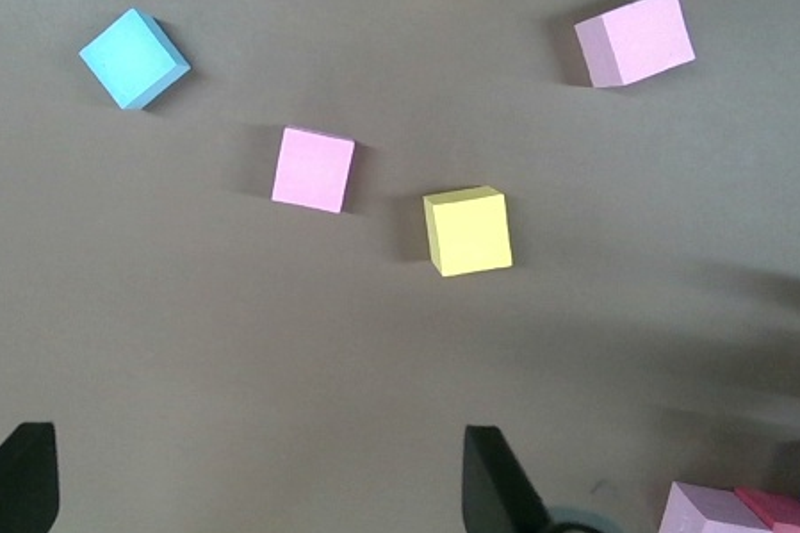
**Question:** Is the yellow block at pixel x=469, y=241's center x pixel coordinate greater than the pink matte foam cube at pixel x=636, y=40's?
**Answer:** no

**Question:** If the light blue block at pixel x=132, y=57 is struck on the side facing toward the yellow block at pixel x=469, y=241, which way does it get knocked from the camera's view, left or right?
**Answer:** left

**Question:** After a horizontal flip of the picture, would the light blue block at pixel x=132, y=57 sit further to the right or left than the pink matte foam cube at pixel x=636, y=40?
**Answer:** right

